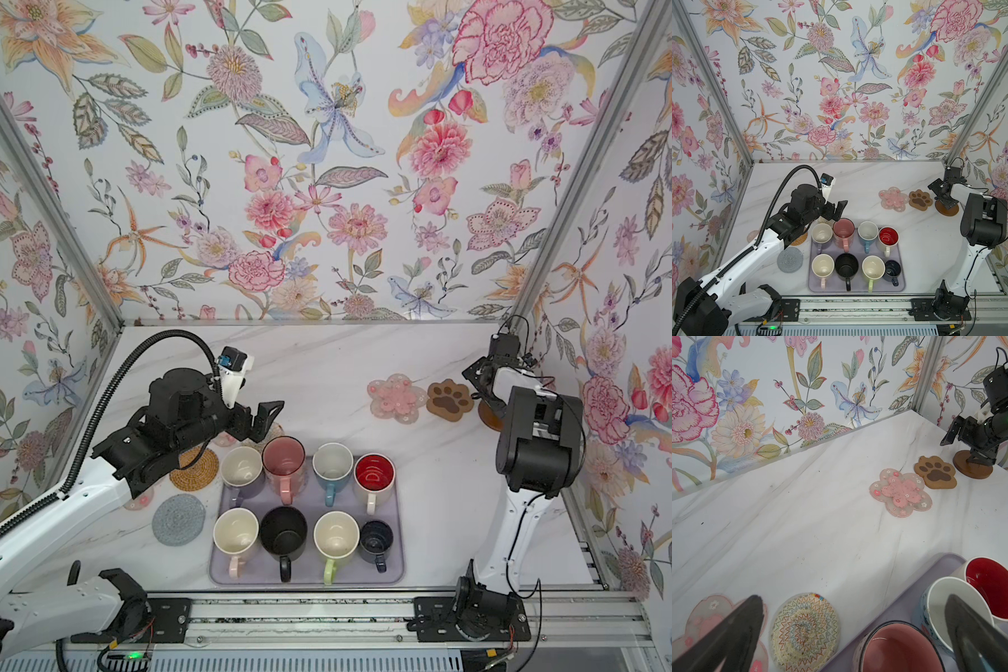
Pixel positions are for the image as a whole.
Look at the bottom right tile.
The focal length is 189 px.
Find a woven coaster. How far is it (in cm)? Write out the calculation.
Position in the image: (804, 630)
Endpoints: (770, 632), (840, 632)
Apparent size = 840 - 770 = 70 px
Real size ≈ 10.8 cm
Depth = focal length * real size / apparent size = 189 * 10.8 / 70 = 29.2 cm
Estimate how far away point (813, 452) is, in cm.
55.7
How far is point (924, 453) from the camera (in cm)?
58.9
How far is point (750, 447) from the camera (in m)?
0.508
